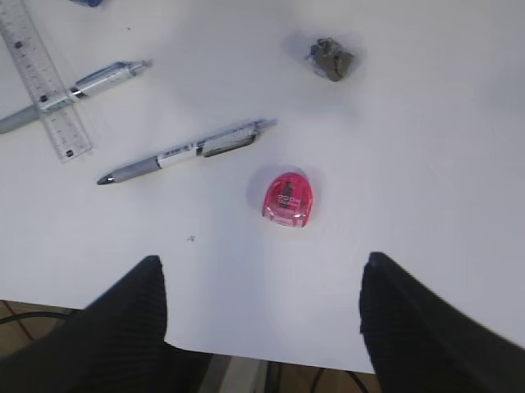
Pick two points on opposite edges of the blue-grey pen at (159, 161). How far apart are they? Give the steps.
True span ≈ 14.6 cm
Edge pixels: (97, 182), (268, 127)
Apparent span = √((268 - 97)² + (182 - 127)²) = 180 px
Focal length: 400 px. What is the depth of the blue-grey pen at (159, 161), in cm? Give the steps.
Depth = focal length · true span / apparent span = 400 · 14.6 / 180 = 32.4 cm
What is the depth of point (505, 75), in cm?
29.5
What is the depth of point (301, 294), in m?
0.330
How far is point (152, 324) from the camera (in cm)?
10.7
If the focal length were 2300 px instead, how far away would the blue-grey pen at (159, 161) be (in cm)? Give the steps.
Depth = focal length · true span / apparent span = 2300 · 14.6 / 180 = 186.6 cm
